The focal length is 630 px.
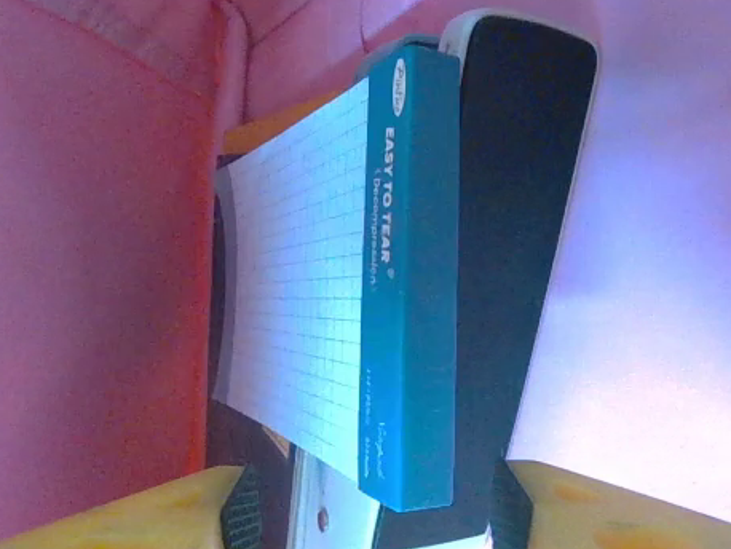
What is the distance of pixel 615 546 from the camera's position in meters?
0.069

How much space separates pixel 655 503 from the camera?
0.074 m

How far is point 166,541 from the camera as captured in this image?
0.223ft

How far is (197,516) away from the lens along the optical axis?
7.3cm

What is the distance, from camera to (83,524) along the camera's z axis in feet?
0.235

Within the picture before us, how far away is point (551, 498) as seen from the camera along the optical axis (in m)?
0.076

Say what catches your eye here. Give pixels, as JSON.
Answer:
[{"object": "narrow black-and-cream box", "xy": [521, 241]}]

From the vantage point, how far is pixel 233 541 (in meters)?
0.083
